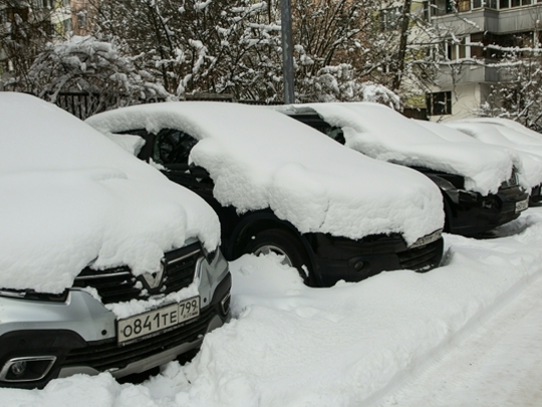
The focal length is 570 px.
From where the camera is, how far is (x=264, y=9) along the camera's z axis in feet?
48.9

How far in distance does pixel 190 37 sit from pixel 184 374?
34.8ft

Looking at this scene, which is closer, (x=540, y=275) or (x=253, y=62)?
(x=540, y=275)

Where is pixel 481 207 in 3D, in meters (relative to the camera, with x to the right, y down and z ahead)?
(2.31, 0.04, 6.34)

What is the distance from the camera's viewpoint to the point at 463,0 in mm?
33723

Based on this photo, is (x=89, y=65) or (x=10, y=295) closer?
(x=10, y=295)

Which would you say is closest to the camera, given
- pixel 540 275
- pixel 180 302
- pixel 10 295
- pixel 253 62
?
pixel 10 295

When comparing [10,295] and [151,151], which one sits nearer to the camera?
[10,295]

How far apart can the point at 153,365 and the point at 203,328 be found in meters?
0.39

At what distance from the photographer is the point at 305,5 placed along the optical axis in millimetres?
15134

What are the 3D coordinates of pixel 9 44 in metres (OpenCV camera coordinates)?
(-4.67, -2.84, 9.91)

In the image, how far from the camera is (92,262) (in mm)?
2809

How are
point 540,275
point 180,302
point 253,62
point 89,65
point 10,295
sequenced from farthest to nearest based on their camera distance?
point 253,62 → point 89,65 → point 540,275 → point 180,302 → point 10,295

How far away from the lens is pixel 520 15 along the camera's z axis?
108ft

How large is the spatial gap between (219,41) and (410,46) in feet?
30.9

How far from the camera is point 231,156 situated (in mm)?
4732

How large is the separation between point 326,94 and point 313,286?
1020 centimetres

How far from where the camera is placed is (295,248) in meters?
4.48

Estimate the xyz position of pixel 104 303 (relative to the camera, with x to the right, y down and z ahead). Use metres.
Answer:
(-0.83, 0.50, 2.79)

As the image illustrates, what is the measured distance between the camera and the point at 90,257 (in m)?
2.80

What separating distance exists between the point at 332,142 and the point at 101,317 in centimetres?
369

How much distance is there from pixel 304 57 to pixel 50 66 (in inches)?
247

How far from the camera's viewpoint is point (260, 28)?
11.9 meters
